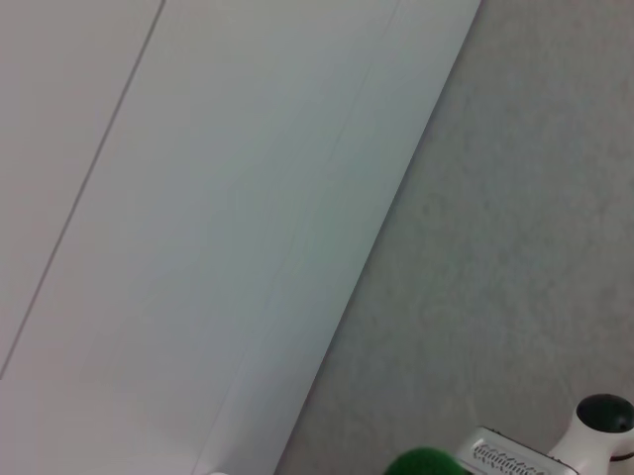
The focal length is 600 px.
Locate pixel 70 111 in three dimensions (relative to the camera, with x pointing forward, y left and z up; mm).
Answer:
(360, 142, 76)

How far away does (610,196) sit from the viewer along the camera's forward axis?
98.1 cm

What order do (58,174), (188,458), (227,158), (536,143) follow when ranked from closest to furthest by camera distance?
1. (58,174)
2. (227,158)
3. (188,458)
4. (536,143)

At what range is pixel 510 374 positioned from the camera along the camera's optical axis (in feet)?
3.312

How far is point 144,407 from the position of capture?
0.585 meters

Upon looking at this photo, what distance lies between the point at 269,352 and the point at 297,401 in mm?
259

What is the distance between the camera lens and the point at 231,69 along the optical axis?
0.489 meters

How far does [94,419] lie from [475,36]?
2.865 feet

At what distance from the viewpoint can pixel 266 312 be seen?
762 millimetres

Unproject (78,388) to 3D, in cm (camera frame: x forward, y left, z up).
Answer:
(48.3, 18.4, -11.8)

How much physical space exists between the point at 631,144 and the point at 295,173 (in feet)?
2.020

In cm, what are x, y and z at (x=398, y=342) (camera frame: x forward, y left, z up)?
(106.3, -15.5, -18.1)

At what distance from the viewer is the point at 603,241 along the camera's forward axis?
0.981 meters

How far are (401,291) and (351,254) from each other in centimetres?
14.5

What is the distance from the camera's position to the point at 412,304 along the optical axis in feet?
3.478

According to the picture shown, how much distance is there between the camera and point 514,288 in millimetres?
1014

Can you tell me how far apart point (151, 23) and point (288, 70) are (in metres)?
0.198

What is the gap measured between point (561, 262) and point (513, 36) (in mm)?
392

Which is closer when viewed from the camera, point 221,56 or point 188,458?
point 221,56

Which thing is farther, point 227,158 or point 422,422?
point 422,422

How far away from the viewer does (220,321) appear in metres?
0.657

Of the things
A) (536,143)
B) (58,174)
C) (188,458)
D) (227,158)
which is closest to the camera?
(58,174)

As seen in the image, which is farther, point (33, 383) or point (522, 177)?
point (522, 177)
